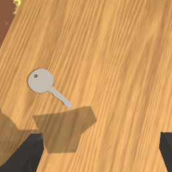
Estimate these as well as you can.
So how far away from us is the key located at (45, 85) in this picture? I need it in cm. 25.4
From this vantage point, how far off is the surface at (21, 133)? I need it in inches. 9.7
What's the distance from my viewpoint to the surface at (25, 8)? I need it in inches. 11.0
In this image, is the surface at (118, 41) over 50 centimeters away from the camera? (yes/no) No.
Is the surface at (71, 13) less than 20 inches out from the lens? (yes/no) Yes.
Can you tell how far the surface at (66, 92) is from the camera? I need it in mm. 255
